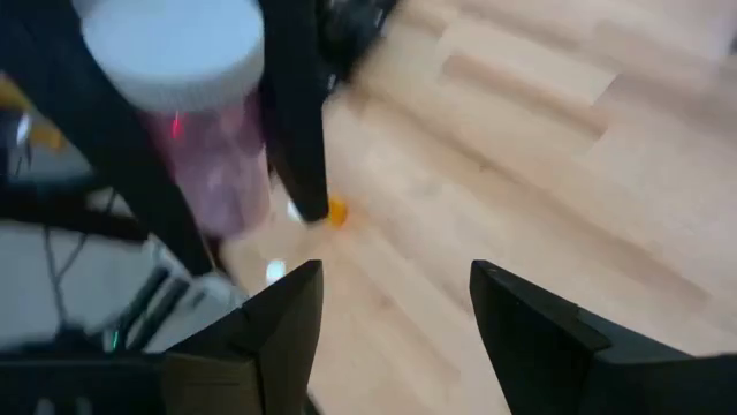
Question: how far left right up down to get on the white cap seen at (x=175, y=47)
Options: 1.4 inches right and 2.3 inches up | 1.4 inches left and 2.3 inches down | 1.4 inches left and 2.3 inches up | 1.4 inches right and 2.3 inches down
Answer: 1.4 inches left and 2.3 inches up

